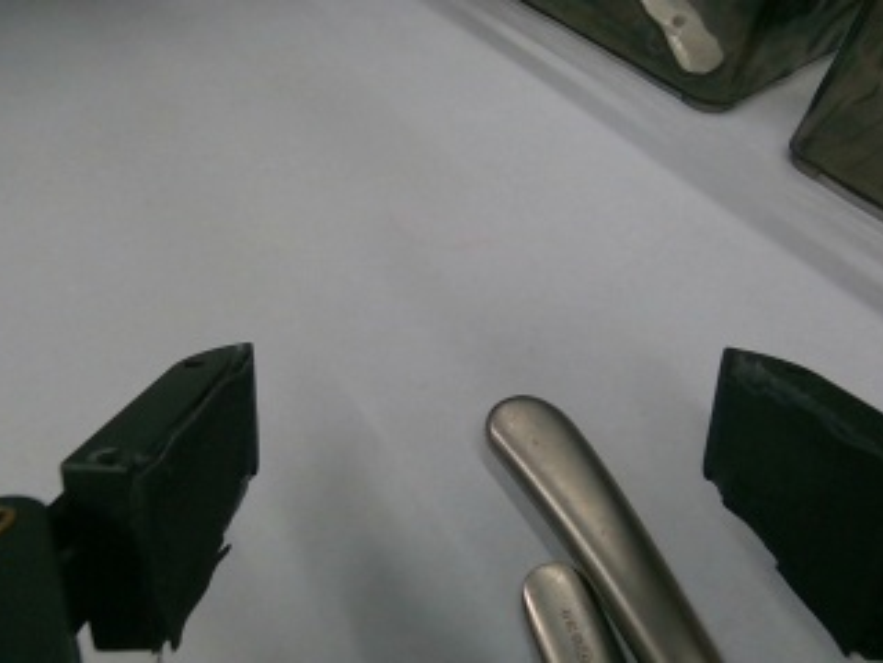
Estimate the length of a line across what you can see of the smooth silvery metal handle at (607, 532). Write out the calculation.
True size ≈ 1.4 cm
Opposite edges: (576, 554), (632, 515)
Apparent size = √((632 - 576)² + (554 - 515)²) = 68 px
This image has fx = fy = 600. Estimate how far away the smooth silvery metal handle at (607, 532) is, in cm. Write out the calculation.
Distance from the camera = focal length · true size / apparent size = 600 · 1.4 / 68 = 12.4 cm
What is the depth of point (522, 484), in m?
0.12
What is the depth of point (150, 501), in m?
0.06
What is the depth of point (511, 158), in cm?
18.8
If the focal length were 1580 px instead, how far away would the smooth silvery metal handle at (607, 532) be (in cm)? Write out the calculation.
Distance from the camera = focal length · true size / apparent size = 1580 · 1.4 / 68 = 32.5 cm
